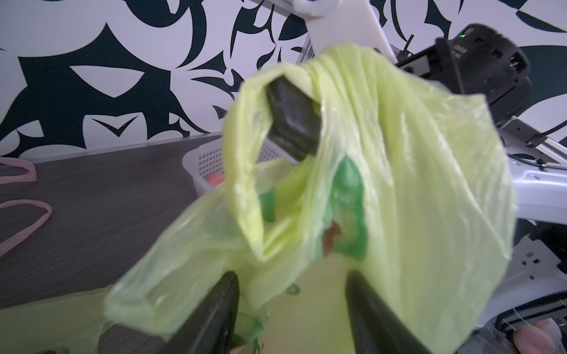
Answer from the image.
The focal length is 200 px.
Operator: distance from camera to point [310, 17]? I need it in centimeters.
Robot: 12.7
Operator: As seen in the photo, which lies farther from the camera: point [54, 265] or point [450, 28]?
Robot: point [450, 28]
Operator: Using depth, how far is point [210, 312] from point [310, 17]? I need it in centimeters.
Robot: 15.5
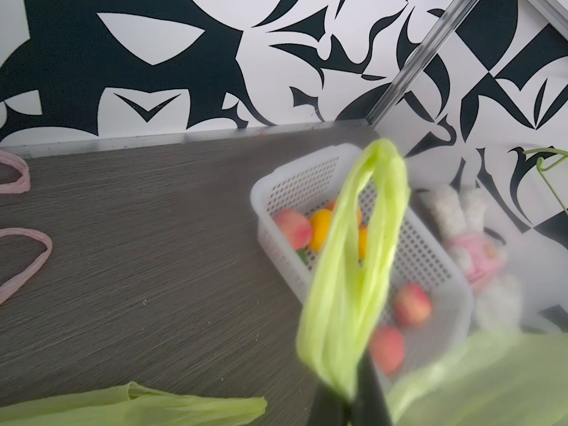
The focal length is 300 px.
Operator: distance from camera to point [75, 105]? I need it in centimeters.
Robot: 43.7
Operator: As seen in the photo, which lies farther from the camera: point [325, 135] or point [250, 359]?
Robot: point [325, 135]
Operator: Using depth, how far is point [325, 135] from point [317, 230]? I need it in centimeters.
Robot: 32.1
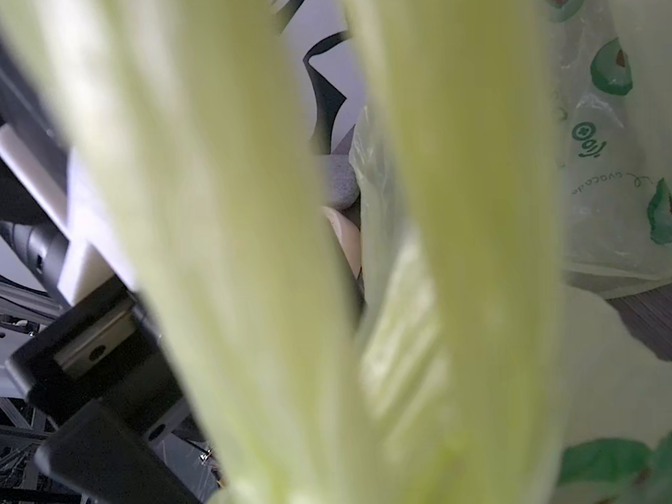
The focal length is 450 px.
Operator: distance from camera to point [76, 470]? I need it in centimeters.
Robot: 11.0
Operator: As seen in the photo, which lies farther from the camera: point [66, 340] or point [670, 192]?
Robot: point [670, 192]
Operator: Using depth, how far is point [66, 340] from point [652, 226]? I need it in centimeters.
Robot: 36.1
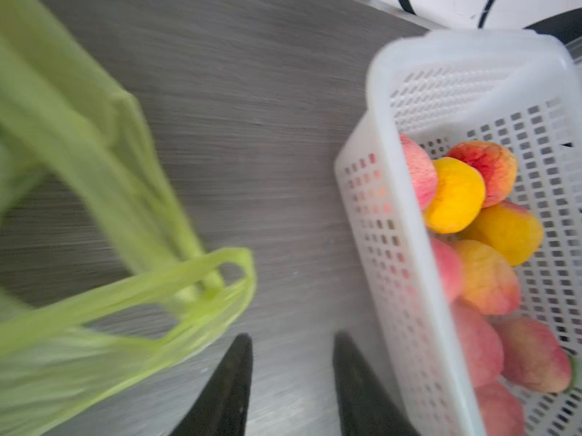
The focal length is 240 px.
Operator: distance from camera to point [531, 261]? I need it in centimeters.
Robot: 26.8
Operator: As seen in the photo, which lies farther from the camera: point [499, 253] or point [221, 102]?
Robot: point [499, 253]
Operator: Using depth, how far is point [531, 261] from point [221, 102]? I need it in centimeters.
Robot: 35.0
